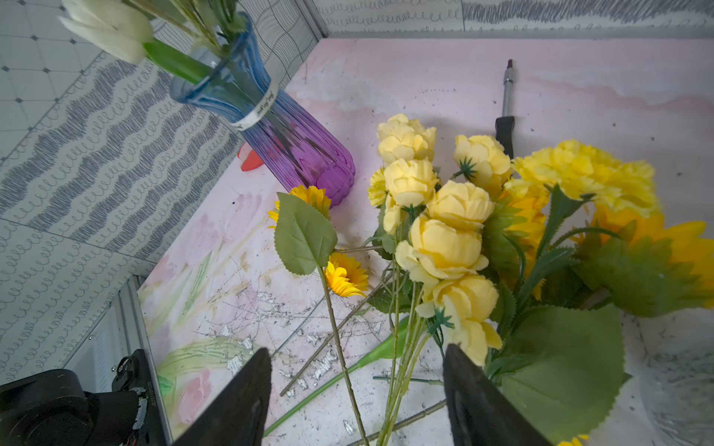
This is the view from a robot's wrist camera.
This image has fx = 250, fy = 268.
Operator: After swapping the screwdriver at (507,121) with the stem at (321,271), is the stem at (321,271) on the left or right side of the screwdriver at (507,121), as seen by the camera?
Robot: right
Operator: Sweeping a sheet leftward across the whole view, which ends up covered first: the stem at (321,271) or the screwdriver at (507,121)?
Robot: the screwdriver
